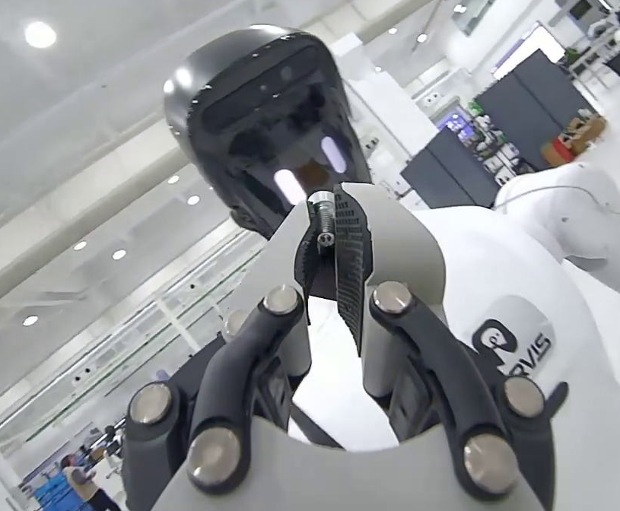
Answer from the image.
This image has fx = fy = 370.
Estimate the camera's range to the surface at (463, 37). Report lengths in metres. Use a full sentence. The camera sees the surface at (463, 37) at a depth of 5.61 metres.
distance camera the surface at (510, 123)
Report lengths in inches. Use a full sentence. The camera is separated from the surface at (510, 123) by 140 inches.
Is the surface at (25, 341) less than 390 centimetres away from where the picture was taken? no
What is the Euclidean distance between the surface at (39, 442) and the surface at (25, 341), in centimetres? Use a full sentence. The straight-line distance between the surface at (39, 442) and the surface at (25, 341) is 148 centimetres.
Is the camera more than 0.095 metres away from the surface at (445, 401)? no
